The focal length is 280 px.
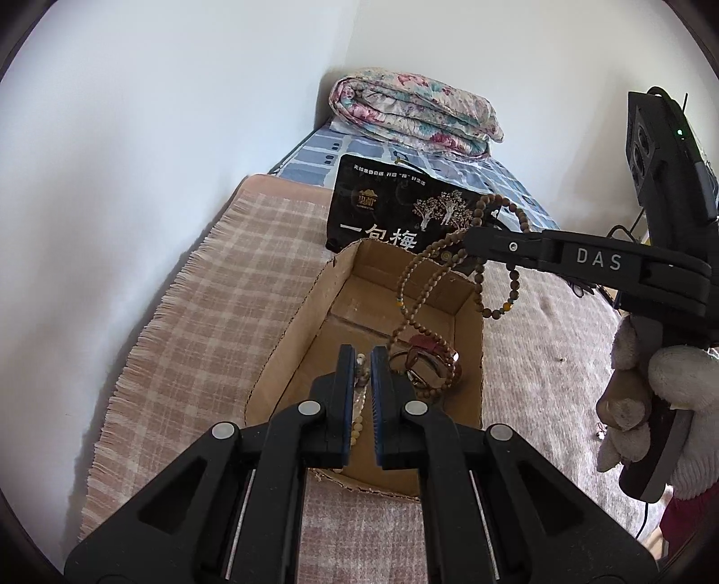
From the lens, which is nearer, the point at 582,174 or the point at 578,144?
the point at 578,144

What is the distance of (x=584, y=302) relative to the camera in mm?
486

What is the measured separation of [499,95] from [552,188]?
778mm

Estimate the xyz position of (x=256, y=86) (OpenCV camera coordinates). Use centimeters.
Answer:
(-19.8, -37.5, 40.2)

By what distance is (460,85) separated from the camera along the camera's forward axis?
1201 mm

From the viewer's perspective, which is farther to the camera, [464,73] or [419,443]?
[464,73]

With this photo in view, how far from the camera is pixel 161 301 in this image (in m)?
0.298

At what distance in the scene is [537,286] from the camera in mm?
478

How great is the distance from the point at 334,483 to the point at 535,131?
1940 mm

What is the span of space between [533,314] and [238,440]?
47.9cm

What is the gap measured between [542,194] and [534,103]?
66.0cm

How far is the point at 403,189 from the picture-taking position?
35.3cm

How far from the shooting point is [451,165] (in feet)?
3.320

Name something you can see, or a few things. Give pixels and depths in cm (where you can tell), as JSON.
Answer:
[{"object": "checked pink-beige blanket", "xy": [216, 295], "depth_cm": 30.4}, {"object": "white knit glove", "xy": [673, 394]}, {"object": "cardboard box", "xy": [288, 334], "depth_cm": 22.7}, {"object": "wooden bead strand", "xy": [406, 288]}]

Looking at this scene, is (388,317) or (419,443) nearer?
(419,443)

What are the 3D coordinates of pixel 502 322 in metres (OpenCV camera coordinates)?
(0.215, 0.060, 0.378)

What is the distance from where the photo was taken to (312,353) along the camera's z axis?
0.279 metres

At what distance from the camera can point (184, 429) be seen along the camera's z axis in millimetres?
188
